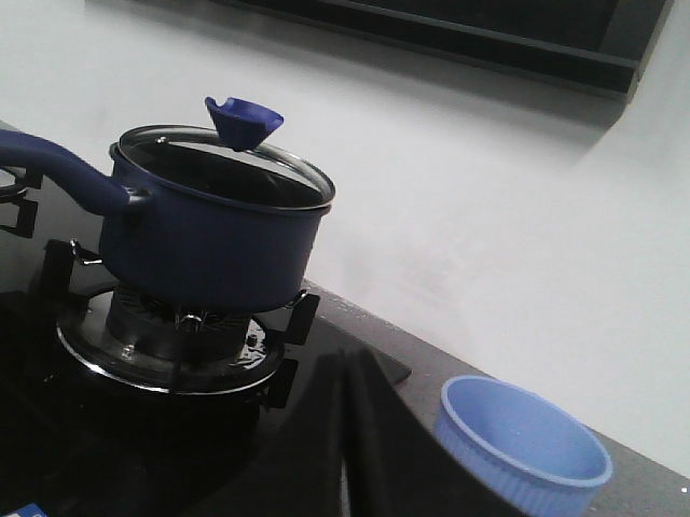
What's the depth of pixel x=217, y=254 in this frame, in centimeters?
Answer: Looks like 34.8 centimetres.
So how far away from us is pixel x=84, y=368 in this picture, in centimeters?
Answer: Roughly 36.8 centimetres.
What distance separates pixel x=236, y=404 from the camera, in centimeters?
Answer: The depth is 37.8 centimetres.
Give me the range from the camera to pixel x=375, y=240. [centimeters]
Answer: 64.1 centimetres or so.
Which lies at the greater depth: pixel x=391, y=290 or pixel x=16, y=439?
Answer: Pixel x=391, y=290 is further.
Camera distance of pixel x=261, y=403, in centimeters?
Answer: Looks like 38.9 centimetres.
